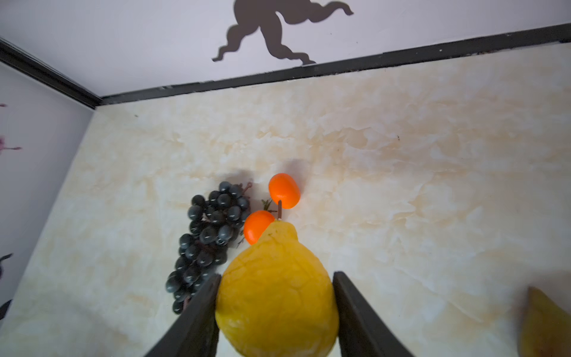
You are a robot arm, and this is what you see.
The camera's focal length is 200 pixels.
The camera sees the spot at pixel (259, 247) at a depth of 8.8 centimetres.
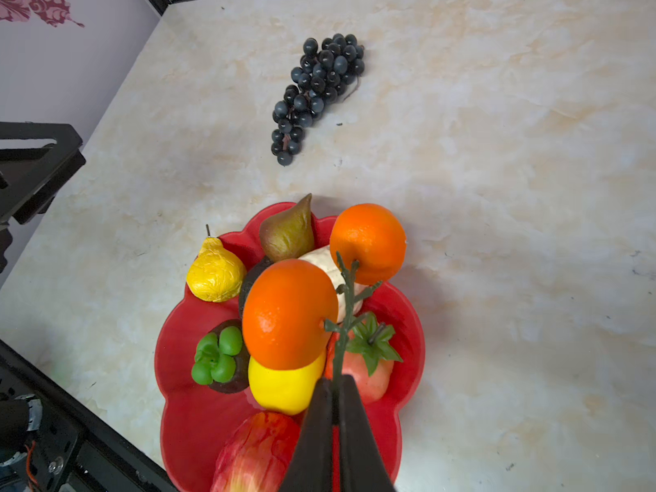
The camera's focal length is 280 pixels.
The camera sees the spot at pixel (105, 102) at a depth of 62.1 centimetres.
